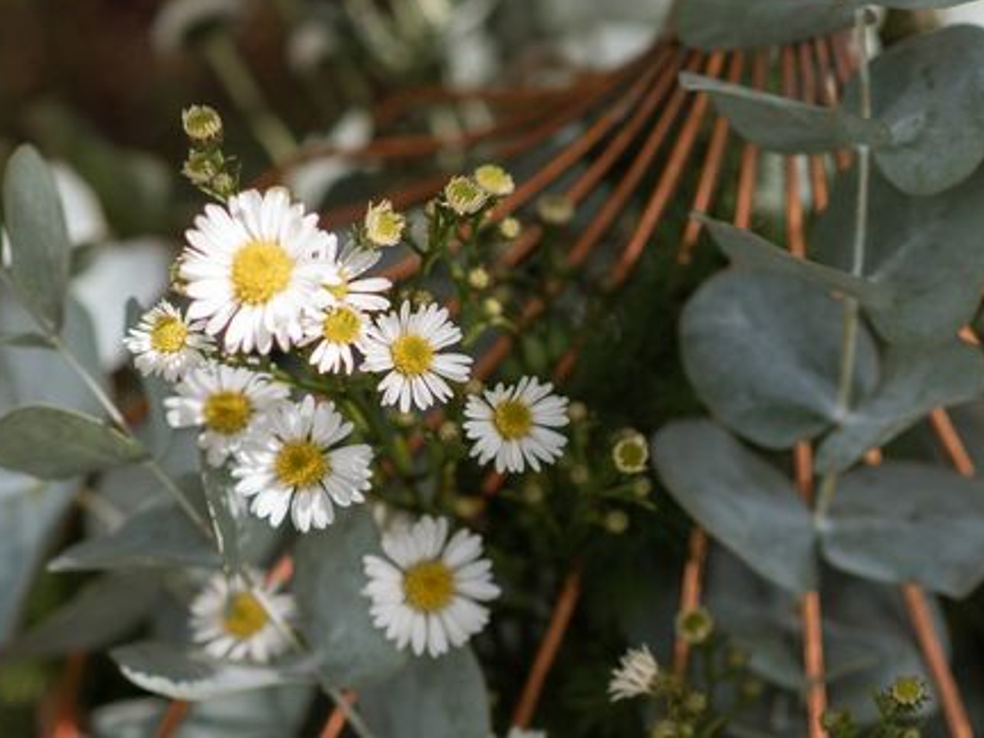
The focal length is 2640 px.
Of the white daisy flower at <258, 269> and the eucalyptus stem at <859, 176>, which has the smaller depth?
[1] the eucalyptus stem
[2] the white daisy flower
2
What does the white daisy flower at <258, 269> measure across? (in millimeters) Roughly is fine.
24 millimetres
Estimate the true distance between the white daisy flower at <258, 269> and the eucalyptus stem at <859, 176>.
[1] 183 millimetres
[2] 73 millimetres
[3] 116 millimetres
3
